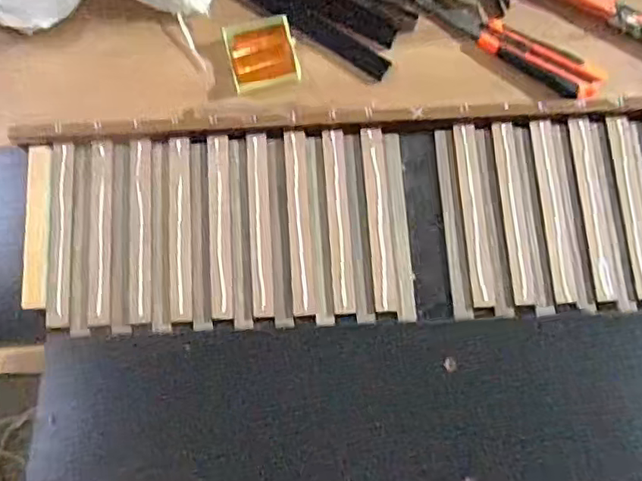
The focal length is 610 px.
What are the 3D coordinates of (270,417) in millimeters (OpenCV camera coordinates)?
(-45, 157, 533)

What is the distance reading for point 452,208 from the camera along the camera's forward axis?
57.8 cm

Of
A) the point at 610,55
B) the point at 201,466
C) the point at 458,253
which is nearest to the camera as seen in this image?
the point at 201,466

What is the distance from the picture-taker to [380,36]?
62.2 centimetres

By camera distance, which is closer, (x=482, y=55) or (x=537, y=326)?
(x=537, y=326)

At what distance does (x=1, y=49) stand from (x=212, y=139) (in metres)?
0.251

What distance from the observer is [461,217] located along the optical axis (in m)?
0.576

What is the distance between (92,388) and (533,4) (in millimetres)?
569

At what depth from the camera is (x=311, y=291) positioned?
0.546 meters

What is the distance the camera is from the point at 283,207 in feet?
1.846

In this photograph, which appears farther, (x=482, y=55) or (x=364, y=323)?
(x=482, y=55)

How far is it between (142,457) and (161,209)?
0.722 ft

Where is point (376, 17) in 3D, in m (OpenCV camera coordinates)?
(0.056, -0.228, 0.622)

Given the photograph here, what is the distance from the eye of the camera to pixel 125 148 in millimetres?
569

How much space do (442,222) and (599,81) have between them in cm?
21.6

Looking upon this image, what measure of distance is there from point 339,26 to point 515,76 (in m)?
0.184

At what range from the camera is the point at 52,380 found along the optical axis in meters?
0.494

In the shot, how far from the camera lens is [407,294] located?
554 millimetres

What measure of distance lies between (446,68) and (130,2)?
0.331m

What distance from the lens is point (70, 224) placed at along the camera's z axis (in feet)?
1.794

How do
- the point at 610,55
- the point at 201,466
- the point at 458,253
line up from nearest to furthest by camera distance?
the point at 201,466, the point at 458,253, the point at 610,55

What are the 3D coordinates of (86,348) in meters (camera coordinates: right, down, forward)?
(-0.206, 0.094, 0.519)
